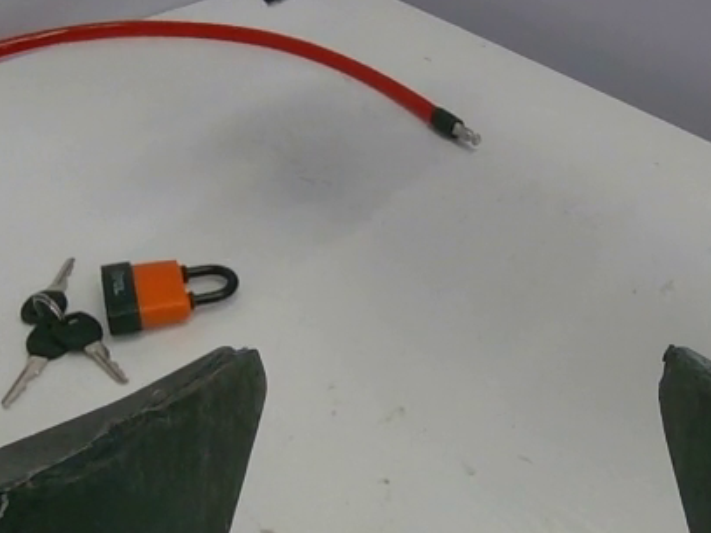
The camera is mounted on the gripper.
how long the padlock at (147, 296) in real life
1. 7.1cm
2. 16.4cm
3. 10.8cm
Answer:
1.
